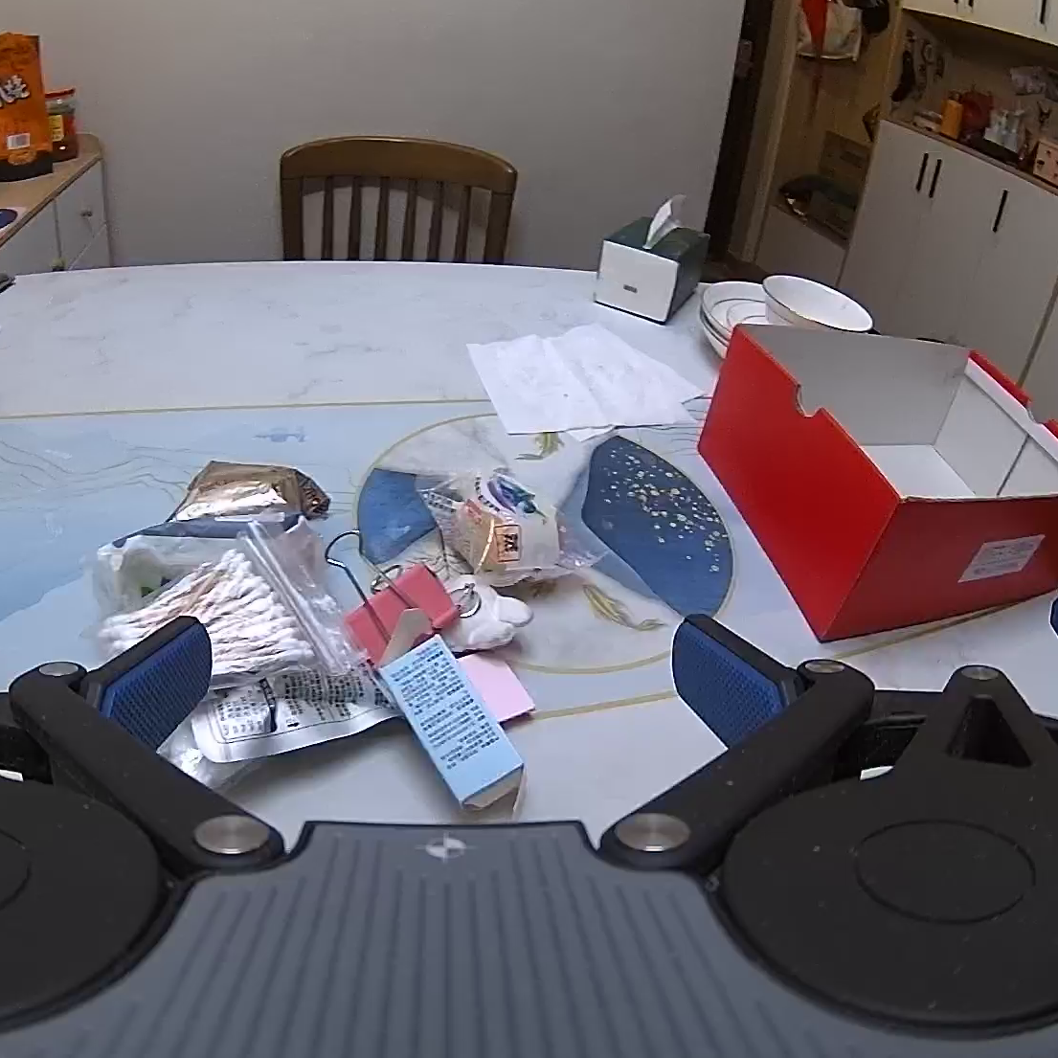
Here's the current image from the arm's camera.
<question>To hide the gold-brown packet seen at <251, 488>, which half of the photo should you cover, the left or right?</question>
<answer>Left.</answer>
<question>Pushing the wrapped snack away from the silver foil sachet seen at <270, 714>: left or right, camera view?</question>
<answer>Right.</answer>
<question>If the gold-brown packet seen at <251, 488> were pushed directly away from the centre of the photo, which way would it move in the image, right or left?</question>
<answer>Left.</answer>
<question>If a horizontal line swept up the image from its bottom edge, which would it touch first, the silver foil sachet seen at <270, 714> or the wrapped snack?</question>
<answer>The silver foil sachet.</answer>
